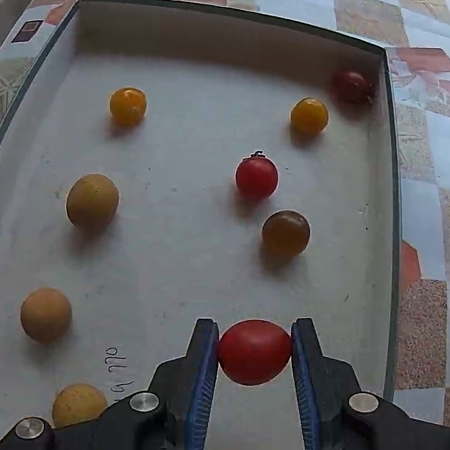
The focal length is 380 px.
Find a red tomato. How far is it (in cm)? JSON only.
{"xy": [254, 352], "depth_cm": 10.9}
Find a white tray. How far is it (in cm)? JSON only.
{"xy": [393, 179], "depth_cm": 18.9}
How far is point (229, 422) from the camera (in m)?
0.16
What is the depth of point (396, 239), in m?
0.18
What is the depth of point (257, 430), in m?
0.17
